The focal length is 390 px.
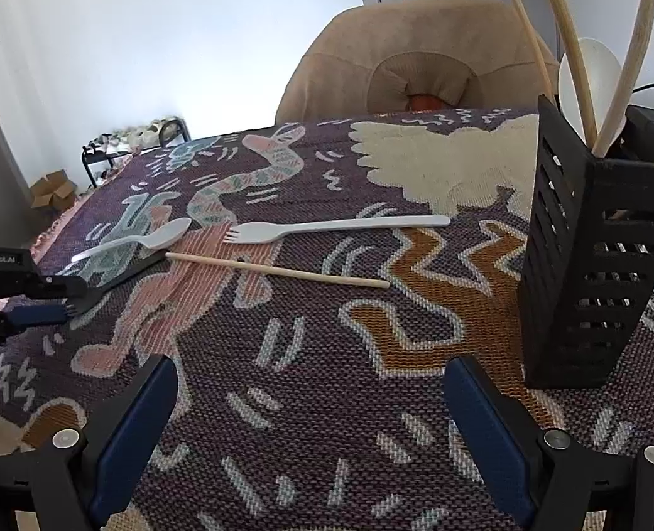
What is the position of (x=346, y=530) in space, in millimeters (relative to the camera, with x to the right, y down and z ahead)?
(9, 110, 133)

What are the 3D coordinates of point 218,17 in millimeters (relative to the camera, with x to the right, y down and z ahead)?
(-490, -1143, 1470)

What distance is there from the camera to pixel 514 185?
0.310m

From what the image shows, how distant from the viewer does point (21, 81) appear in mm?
1738

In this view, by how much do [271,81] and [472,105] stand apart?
1.328m

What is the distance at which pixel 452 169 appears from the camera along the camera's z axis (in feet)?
1.153

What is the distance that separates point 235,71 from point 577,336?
6.104 ft

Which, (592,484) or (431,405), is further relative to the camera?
(431,405)

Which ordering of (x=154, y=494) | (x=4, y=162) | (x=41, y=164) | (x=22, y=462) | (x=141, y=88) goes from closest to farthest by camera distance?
(x=22, y=462), (x=154, y=494), (x=141, y=88), (x=4, y=162), (x=41, y=164)

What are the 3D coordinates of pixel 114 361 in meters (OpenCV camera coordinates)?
(-0.144, 0.067, 0.231)

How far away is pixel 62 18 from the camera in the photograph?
1.462 m

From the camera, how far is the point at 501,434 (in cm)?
7.5

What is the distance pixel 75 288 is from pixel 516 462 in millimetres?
300

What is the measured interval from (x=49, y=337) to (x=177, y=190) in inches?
9.37

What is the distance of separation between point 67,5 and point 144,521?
95.08 inches

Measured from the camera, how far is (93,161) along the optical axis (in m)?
1.797

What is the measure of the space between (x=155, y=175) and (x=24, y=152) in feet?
8.485

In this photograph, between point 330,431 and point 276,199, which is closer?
point 330,431

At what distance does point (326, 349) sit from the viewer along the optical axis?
216 millimetres

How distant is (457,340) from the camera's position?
0.203 metres

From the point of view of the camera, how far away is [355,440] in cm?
16.9

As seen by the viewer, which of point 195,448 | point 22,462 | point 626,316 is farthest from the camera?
point 195,448

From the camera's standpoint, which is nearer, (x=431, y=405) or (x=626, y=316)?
(x=626, y=316)
